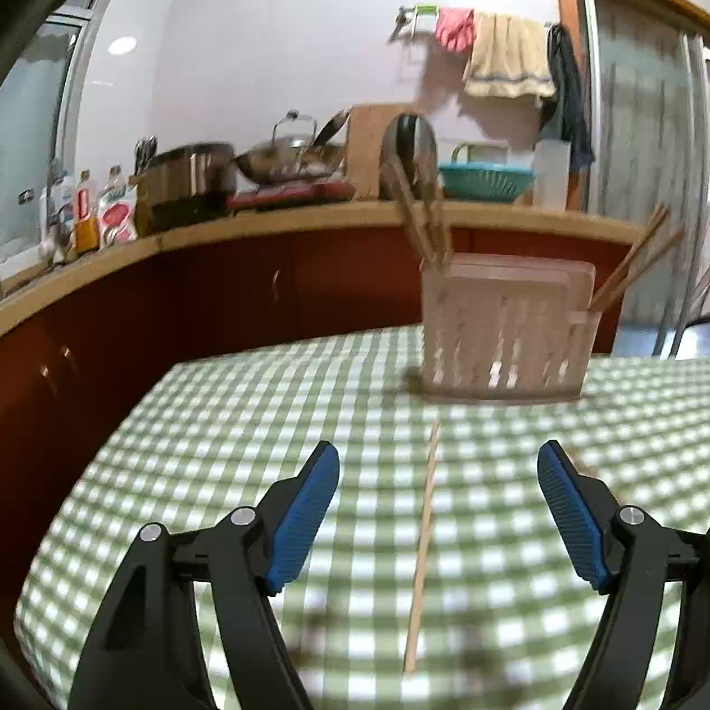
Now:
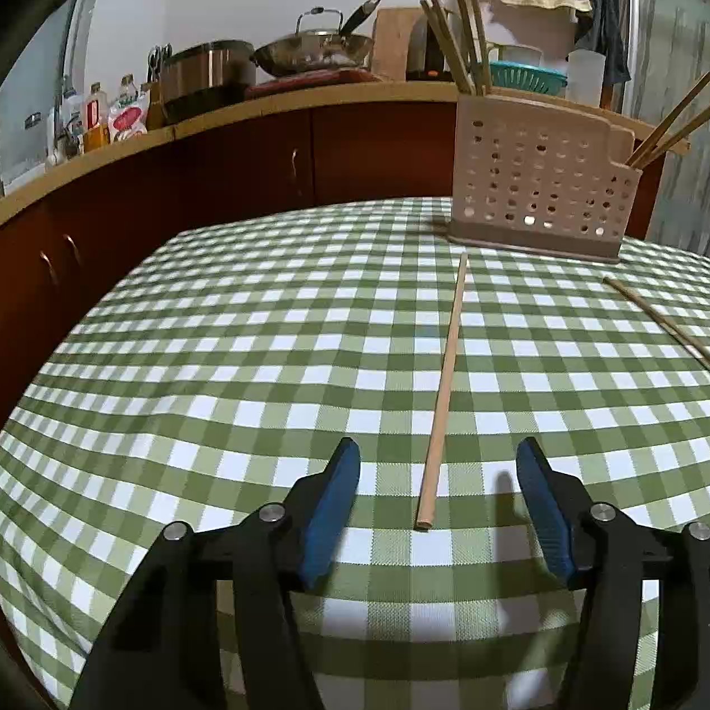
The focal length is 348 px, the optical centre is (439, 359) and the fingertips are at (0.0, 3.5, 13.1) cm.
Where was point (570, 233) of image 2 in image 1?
[533, 386]
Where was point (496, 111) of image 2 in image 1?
[458, 285]
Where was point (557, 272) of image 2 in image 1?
[521, 430]
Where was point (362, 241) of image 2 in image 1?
[344, 406]
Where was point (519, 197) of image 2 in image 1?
[484, 360]
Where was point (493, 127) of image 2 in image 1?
[457, 299]
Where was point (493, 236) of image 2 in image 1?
[462, 395]
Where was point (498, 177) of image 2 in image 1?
[463, 344]
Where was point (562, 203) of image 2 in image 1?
[524, 360]
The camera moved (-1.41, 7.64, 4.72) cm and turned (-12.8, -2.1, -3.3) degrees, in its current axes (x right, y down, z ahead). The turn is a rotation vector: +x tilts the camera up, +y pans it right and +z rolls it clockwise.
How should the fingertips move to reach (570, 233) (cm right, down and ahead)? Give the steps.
Same point in image 1: (533, 386)
Lens distortion: too large to triangulate
Estimated depth ≈ 30.3 cm
Right of the camera ≈ 12.7 cm
Down from the camera ≈ -12.2 cm
From the fingertips = (right, down, depth) − fingertips = (12.7, -12.2, 30.3) − (0.0, 3.5, 13.1) = (12.7, -15.7, 17.2) cm
Between the fingers? no
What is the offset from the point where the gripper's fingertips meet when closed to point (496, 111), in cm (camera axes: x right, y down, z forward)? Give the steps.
Same point in image 1: (458, 285)
Lens distortion: too large to triangulate
Estimated depth ≈ 23.4 cm
Right of the camera ≈ 4.8 cm
Down from the camera ≈ -20.8 cm
From the fingertips = (right, down, depth) − fingertips = (4.8, -20.8, 23.4) − (0.0, 3.5, 13.1) = (4.8, -24.3, 10.3) cm
Between the fingers? no
